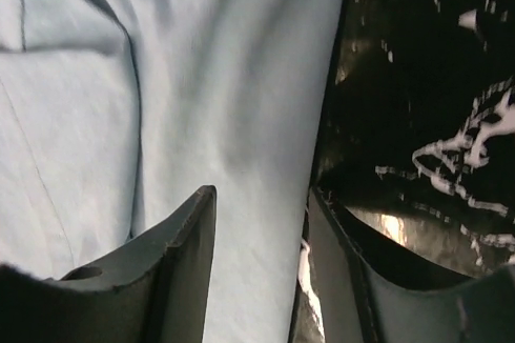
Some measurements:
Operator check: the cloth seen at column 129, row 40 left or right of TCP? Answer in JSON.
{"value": "left"}
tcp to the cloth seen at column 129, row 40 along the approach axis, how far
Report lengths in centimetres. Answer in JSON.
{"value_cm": 5.6}
